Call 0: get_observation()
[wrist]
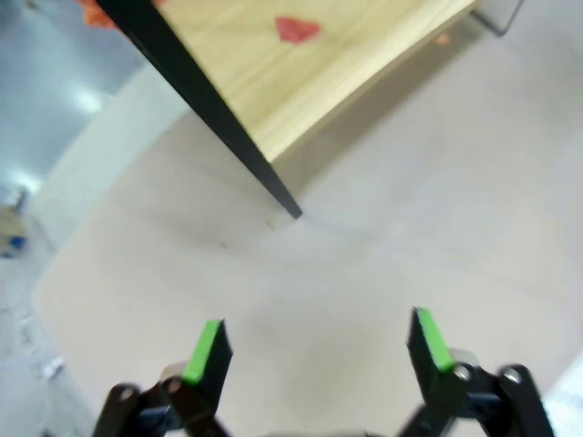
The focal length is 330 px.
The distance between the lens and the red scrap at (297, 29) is 8.3 inches.
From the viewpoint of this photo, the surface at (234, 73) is 8.5 inches away.
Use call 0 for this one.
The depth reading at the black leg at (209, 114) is 4.7 inches.
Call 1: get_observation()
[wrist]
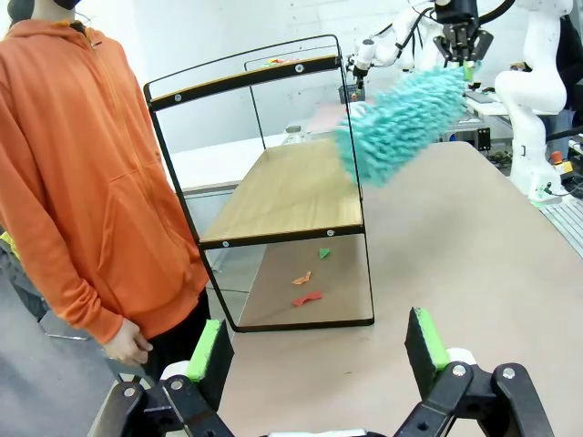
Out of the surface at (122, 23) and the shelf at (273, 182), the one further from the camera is the surface at (122, 23).
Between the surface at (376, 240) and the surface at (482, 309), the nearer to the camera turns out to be the surface at (482, 309).
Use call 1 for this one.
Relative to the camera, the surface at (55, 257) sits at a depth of 16.5 inches.
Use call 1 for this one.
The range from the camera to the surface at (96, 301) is 18.9 inches.
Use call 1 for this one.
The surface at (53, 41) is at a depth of 15.4 inches.
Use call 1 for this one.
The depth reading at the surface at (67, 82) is 16.3 inches.
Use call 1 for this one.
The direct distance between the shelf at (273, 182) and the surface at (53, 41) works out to 18.4 inches.
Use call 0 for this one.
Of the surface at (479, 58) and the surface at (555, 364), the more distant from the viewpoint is the surface at (479, 58).
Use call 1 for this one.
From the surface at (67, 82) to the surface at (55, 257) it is 11.1 inches.
